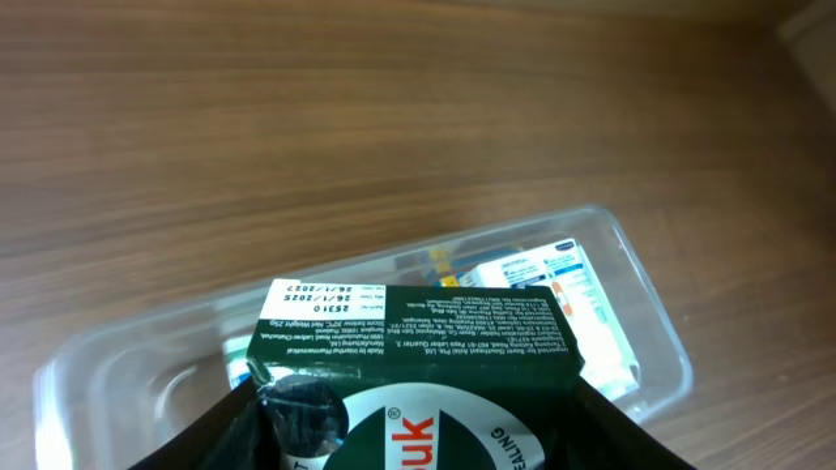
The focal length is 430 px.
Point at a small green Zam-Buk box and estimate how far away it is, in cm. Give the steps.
Pixel: (416, 377)
Edge pixels: (252, 373), (577, 383)
Apparent size = sqrt((577 - 252)**2 + (383 - 373)**2) = 325 px
Real size ~ 5.7 cm
Depth = focal length * real size / apparent size = 430 * 5.7 / 325 = 7.5 cm
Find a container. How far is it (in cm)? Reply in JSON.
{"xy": [132, 379], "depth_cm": 24.8}
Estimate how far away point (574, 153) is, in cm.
44.3
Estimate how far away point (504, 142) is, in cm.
41.8
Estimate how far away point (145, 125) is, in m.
0.310
